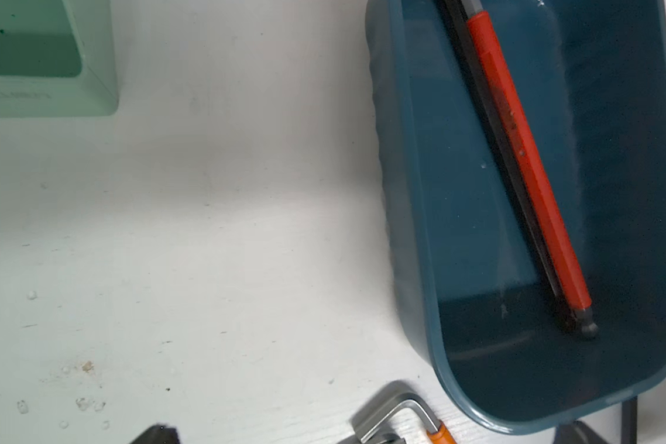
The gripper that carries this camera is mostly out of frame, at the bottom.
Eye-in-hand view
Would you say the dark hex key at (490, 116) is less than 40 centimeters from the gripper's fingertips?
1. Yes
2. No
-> 1. Yes
